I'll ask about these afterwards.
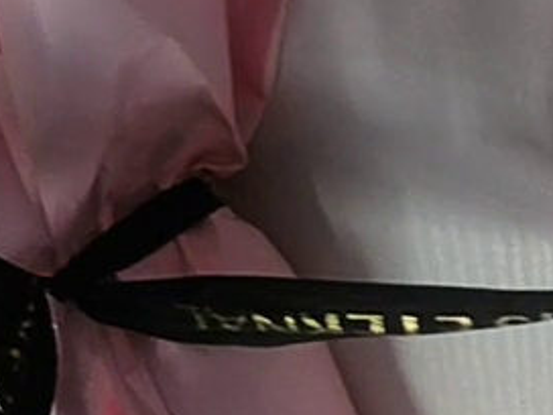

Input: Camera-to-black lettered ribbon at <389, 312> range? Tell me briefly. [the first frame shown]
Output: Estimated at 130 mm.
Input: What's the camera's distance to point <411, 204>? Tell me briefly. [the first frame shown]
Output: Roughly 169 mm from the viewpoint.
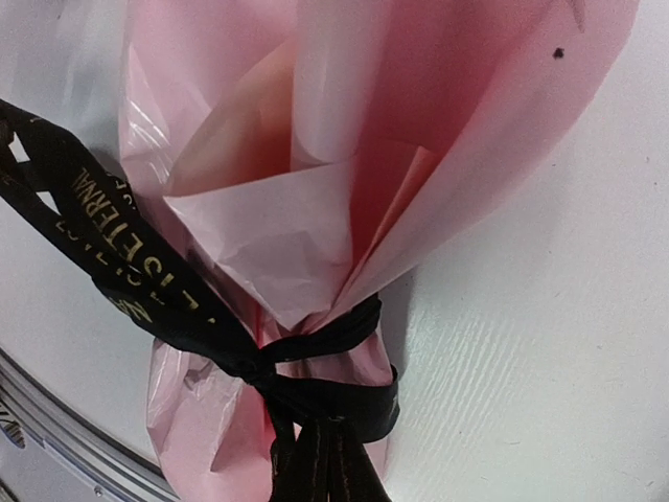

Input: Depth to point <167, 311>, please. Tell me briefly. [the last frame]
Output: 98 mm or so.
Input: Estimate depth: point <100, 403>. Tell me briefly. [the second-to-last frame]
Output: Around 169 mm.
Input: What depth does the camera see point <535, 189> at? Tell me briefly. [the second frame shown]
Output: 144 mm.
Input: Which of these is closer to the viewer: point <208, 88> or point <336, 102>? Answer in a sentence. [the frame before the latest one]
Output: That would be point <208, 88>.
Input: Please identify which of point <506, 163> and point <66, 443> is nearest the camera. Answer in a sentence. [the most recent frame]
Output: That's point <506, 163>.
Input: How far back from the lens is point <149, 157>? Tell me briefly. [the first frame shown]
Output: About 156 mm.
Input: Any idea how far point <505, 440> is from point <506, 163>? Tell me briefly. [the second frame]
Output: 155 mm
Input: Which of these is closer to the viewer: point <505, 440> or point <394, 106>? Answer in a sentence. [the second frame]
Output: Pretty sure it's point <394, 106>.
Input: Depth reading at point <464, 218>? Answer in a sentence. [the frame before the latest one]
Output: That's 161 mm.
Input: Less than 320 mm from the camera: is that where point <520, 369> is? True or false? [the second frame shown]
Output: true
